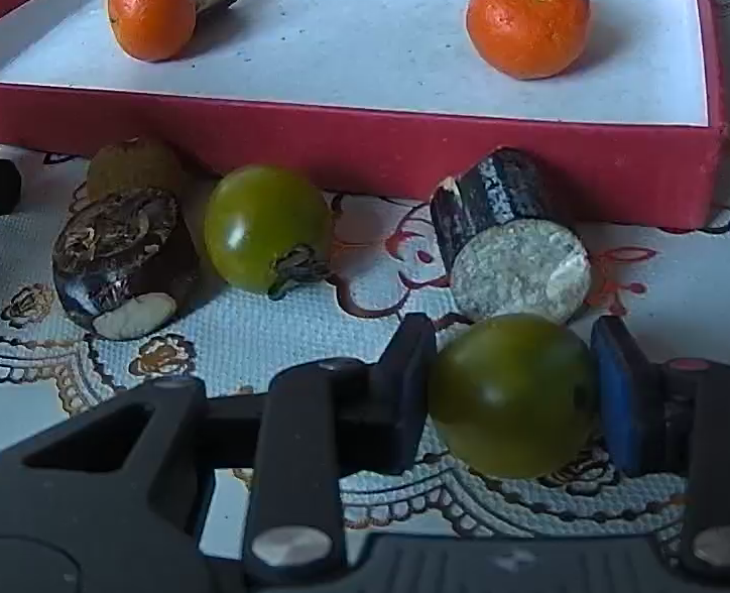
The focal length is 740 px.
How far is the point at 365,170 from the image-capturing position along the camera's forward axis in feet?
0.703

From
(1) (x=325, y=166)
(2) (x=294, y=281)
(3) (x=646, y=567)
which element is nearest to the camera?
(3) (x=646, y=567)

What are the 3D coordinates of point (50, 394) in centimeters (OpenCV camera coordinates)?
(-8.3, 2.9, 18.6)

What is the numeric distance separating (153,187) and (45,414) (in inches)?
2.96

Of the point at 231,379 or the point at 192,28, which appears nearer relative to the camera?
the point at 231,379

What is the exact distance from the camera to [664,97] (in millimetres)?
241

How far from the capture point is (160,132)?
0.230 meters

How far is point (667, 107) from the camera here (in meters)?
0.237

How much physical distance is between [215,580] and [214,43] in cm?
29.2

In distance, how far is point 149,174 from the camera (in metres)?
0.217

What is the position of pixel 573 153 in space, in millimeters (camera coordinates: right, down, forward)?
(53, -36, 186)

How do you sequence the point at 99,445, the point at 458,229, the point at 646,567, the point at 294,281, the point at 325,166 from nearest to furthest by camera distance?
the point at 646,567 → the point at 99,445 → the point at 458,229 → the point at 294,281 → the point at 325,166

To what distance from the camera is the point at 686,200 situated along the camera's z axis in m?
0.188

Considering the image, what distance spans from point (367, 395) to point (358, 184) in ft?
0.411

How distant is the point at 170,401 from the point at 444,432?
55 millimetres

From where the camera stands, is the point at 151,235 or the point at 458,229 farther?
the point at 151,235

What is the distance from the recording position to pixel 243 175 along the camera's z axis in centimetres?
19.3

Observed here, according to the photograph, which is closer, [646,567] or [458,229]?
[646,567]

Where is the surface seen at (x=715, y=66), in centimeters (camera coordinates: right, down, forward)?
(10.3, -6.6, 19.7)

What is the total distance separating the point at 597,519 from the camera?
0.142 meters

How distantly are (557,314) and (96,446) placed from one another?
121mm

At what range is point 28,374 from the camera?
0.192 metres

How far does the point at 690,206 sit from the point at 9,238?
21.3cm
